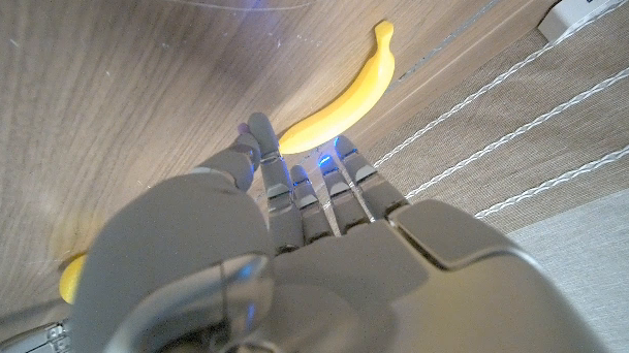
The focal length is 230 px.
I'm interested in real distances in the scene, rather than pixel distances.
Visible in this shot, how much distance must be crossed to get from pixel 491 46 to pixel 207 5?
0.431 meters

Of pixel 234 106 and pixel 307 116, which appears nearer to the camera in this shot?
pixel 234 106

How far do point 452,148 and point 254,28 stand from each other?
52.9cm

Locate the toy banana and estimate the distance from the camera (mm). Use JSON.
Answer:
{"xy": [341, 98], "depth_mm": 269}

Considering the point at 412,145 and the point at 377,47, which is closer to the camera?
the point at 377,47

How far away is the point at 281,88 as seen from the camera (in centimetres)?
22.4

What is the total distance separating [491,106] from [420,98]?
0.632ft

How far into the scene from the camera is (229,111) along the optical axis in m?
0.221

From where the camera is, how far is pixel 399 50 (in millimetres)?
255

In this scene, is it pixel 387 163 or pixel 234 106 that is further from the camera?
pixel 387 163

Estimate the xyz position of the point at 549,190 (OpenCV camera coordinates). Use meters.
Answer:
(0.477, 0.026, 0.467)

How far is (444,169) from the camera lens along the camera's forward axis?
54.4cm

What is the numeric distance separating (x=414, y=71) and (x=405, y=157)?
0.284m

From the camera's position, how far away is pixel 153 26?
0.126 m

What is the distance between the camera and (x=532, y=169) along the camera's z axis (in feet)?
1.574

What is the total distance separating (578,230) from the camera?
17.63 inches

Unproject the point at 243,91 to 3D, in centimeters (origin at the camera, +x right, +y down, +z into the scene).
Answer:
(-6.3, -6.9, 20.5)

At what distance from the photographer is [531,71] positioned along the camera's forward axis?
489 mm
